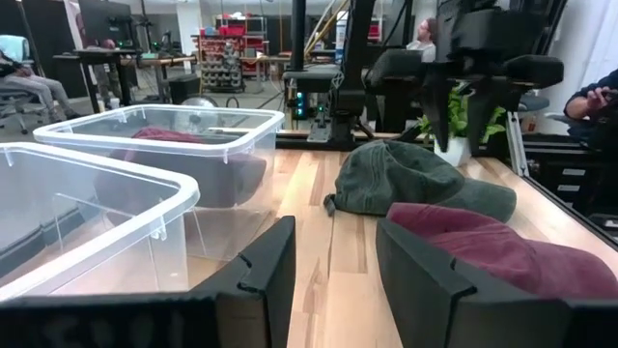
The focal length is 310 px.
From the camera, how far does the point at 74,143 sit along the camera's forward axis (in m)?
0.35

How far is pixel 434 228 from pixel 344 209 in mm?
156

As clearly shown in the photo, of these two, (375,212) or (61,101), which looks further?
(61,101)

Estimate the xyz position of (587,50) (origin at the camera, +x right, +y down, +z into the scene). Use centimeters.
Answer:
(292.7, -133.9, 328.4)

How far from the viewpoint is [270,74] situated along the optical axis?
4.61 m

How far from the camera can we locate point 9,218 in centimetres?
32.7

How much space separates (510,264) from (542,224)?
0.22 m

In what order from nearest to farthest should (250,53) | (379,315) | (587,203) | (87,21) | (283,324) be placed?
(283,324) < (379,315) < (587,203) < (87,21) < (250,53)

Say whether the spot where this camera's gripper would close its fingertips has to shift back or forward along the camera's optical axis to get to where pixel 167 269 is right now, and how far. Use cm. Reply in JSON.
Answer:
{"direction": "forward", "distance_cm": 11.7}

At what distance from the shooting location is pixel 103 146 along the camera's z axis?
350 millimetres

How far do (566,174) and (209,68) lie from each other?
178.96 inches

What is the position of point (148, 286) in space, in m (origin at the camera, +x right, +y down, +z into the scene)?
(-0.118, 0.079, 0.224)

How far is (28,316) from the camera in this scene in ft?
0.12

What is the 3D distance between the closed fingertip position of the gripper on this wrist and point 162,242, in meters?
0.15

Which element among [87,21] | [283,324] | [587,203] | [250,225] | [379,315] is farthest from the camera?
[87,21]

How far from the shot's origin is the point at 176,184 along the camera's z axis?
0.24m

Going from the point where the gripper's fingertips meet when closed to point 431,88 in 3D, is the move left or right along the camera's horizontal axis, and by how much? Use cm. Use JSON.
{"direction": "right", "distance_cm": 11.6}

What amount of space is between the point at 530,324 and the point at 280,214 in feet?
1.44

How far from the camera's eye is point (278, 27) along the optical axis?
14.859 ft

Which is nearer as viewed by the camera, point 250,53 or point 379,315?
point 379,315

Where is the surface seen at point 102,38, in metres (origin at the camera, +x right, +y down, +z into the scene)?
(-2.172, -1.443, 3.214)

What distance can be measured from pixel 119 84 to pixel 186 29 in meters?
1.56

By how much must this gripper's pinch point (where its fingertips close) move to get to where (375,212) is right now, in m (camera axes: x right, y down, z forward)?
(0.084, 0.033, 0.354)

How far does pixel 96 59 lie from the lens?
3.18 meters

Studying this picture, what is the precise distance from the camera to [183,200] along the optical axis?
0.21 m

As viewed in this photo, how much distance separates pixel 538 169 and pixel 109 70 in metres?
4.00

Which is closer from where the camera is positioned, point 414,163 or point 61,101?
point 414,163
